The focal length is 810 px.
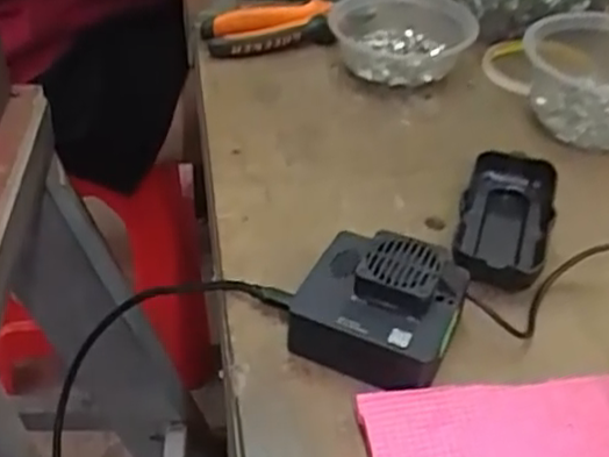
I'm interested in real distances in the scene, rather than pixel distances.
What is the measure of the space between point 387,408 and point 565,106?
314 mm

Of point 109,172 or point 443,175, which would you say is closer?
point 443,175

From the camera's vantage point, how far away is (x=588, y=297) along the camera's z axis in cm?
47.5

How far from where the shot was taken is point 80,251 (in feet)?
2.539

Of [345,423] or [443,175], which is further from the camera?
[443,175]

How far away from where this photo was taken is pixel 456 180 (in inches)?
21.42

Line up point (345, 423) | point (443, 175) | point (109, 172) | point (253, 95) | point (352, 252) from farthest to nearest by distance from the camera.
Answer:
point (109, 172), point (253, 95), point (443, 175), point (352, 252), point (345, 423)

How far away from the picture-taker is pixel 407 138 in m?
0.577

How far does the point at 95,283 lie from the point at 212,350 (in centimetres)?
50.8

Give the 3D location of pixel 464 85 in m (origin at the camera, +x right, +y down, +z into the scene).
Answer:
(0.127, -0.114, 0.644)

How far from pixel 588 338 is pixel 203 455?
2.495 feet

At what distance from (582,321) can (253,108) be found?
281mm

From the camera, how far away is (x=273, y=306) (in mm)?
450

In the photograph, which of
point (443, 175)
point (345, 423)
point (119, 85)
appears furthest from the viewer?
point (119, 85)

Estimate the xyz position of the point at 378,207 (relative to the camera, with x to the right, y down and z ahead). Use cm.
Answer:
(4.7, -1.4, 52.3)

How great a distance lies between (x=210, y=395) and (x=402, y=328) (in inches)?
33.38

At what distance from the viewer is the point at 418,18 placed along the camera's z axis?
0.684 metres

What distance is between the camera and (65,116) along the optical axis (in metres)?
0.892

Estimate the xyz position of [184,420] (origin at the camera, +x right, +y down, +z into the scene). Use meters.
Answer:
(-0.150, 0.238, 1.009)

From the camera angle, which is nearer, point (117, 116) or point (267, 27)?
point (267, 27)

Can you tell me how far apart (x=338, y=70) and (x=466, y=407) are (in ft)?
1.075

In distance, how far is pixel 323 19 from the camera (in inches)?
25.88

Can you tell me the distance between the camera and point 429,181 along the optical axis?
54.5cm
